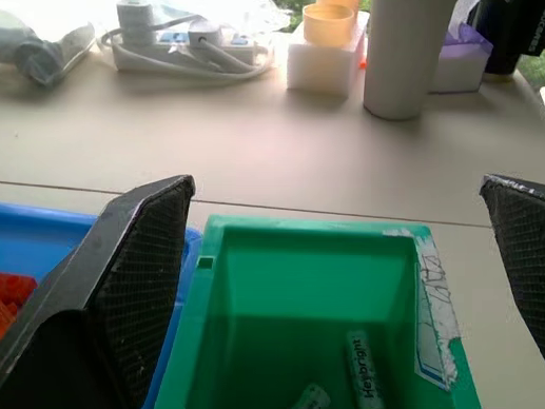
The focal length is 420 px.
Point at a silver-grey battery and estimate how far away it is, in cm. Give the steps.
Pixel: (363, 370)
Edge pixels: (351, 380), (376, 375)
Apparent size = √((376 - 351)² + (380 - 375)²) = 25 px
Real size ≈ 1.3 cm
Depth = focal length · real size / apparent size = 420 · 1.3 / 25 = 21.8 cm
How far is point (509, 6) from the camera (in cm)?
50.4
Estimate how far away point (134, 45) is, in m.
0.468
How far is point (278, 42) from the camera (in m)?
0.627
